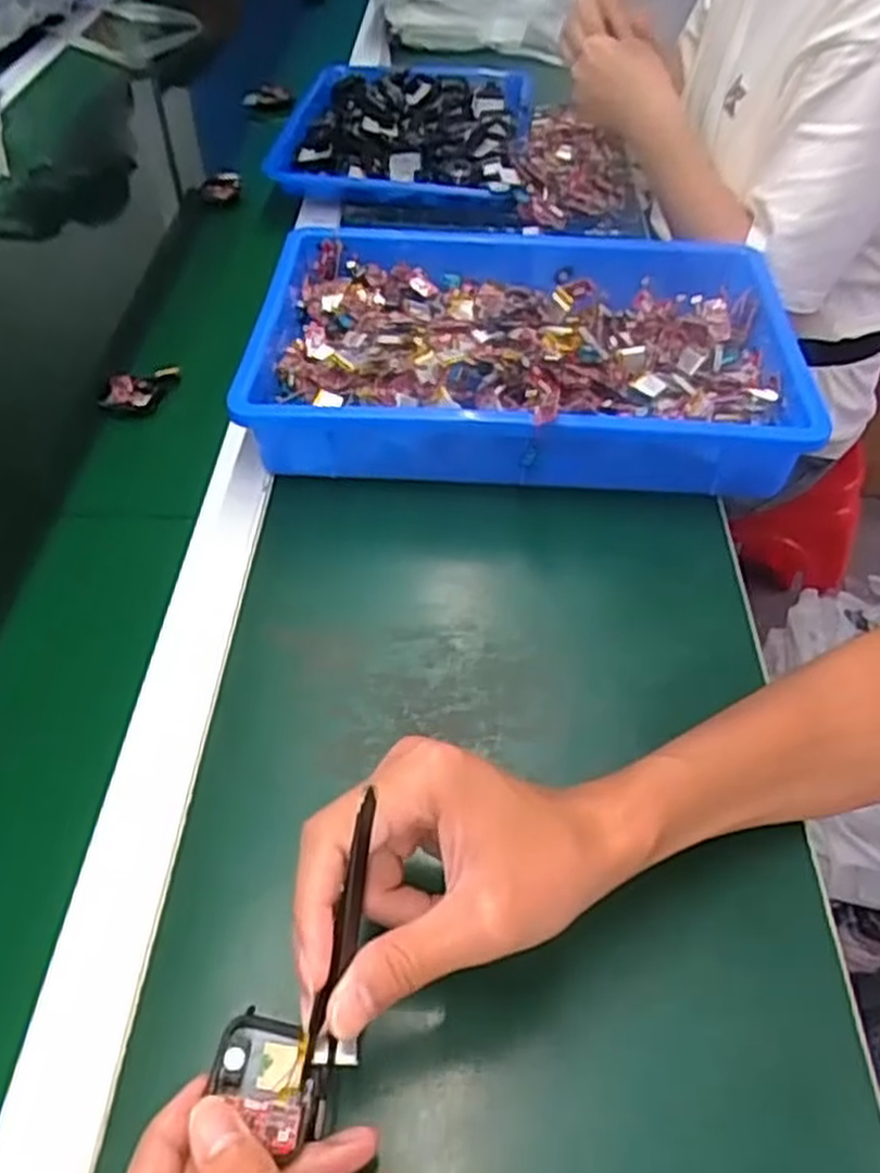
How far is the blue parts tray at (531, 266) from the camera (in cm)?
63.0
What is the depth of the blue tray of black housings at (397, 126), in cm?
92.0
